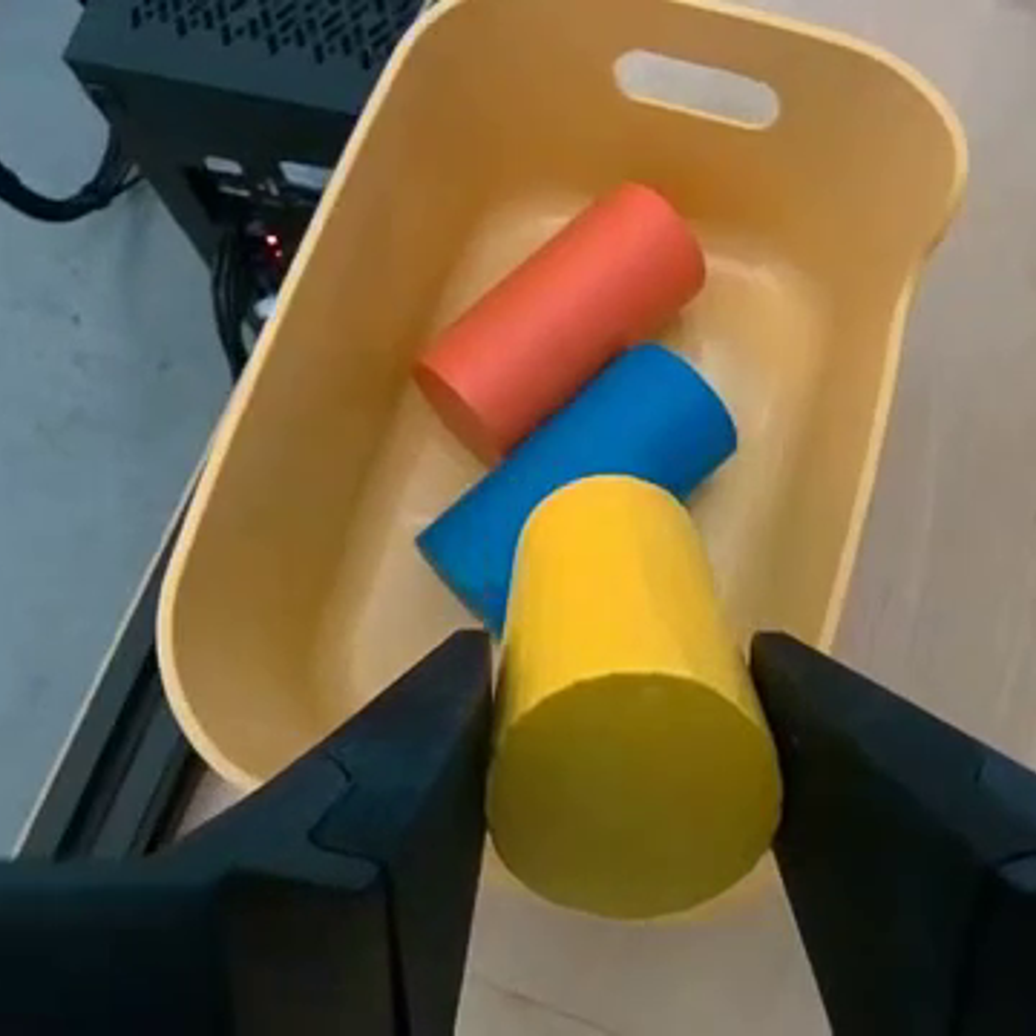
If this photo were flipped upside down, would the yellow cylinder at (623, 703) appear above the orange cylinder at (562, 303)?
a. yes b. no

a. yes

Which of the yellow cylinder at (623, 703) or the orange cylinder at (562, 303) survives longer if the picture is cropped downward from its top?
a. the yellow cylinder b. the orange cylinder

a. the yellow cylinder

If you ran a tape measure from the lens to each object, which of the yellow cylinder at (623, 703) or the orange cylinder at (562, 303) would give the larger reading?
a. the yellow cylinder b. the orange cylinder

b. the orange cylinder

